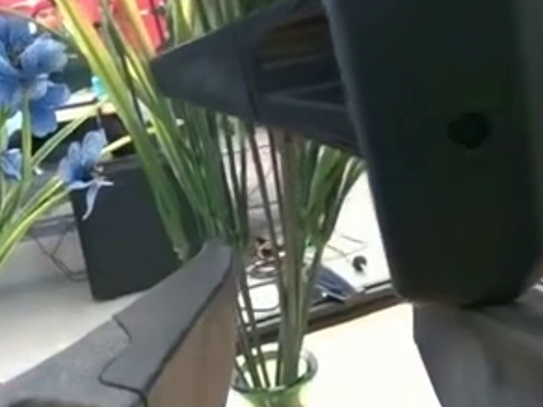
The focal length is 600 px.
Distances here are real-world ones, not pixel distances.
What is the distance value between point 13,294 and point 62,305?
35.3cm

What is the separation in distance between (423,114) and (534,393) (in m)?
0.037

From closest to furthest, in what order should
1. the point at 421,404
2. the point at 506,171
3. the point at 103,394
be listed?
the point at 103,394, the point at 506,171, the point at 421,404

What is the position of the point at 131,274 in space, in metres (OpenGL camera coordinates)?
(-0.610, -0.303, -2.665)

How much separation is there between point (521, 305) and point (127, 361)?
52 mm

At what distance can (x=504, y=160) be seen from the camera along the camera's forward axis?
0.255ft

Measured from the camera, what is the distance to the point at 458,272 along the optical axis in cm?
8.6

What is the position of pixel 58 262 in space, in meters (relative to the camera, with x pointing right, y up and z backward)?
(-1.050, -0.289, -3.024)

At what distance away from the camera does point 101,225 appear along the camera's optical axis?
8.453 ft

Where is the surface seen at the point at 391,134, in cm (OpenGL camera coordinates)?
(1.6, 0.9, -8.1)

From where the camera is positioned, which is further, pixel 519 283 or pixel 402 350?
pixel 402 350

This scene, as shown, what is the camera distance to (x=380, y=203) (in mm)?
86

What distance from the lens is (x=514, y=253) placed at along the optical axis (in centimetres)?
8.2

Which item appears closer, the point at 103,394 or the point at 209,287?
the point at 103,394

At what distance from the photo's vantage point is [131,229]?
2.618 meters

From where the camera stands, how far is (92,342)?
7.0 cm

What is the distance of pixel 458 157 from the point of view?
0.260 ft

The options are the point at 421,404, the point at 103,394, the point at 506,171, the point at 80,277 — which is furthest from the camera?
the point at 80,277

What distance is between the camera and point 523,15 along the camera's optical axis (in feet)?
0.235

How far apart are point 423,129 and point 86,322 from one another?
265.1 centimetres

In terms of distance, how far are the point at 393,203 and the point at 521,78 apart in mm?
24

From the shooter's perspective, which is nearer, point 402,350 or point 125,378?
point 125,378
